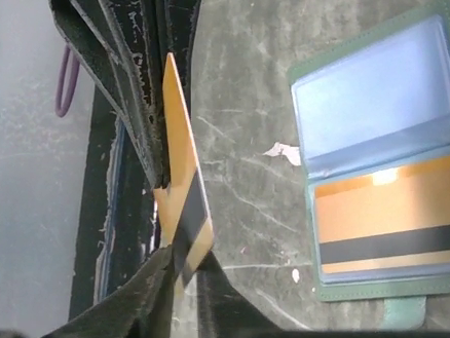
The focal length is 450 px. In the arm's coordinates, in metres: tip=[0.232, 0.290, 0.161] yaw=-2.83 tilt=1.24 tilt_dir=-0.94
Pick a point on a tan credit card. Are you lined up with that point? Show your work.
Tan credit card: pixel (396, 215)
Going straight down, the gripper lands at: (363, 281)
Offset right in the picture ≈ 0.022 m
Offset up in the picture ≈ 0.034 m
Picture right, in the arm's axes = (cos(yaw), sin(yaw)) = (cos(-2.83), sin(-2.83)) = (-0.952, -0.307)
Picture up, in the arm's axes = (-sin(yaw), cos(yaw)) = (0.307, -0.952)
Move = offset right · picture right + offset up · picture up = 0.022 · (-0.952, -0.307) + 0.034 · (0.307, -0.952) = (-0.011, -0.039) m
New position = tip + move = (0.232, 0.290) + (-0.011, -0.039) = (0.221, 0.251) m
Length of the move = √((-0.011)² + (-0.039)²) = 0.041 m
Lined up (within 0.02 m)? 0.041 ≥ 0.02, so no
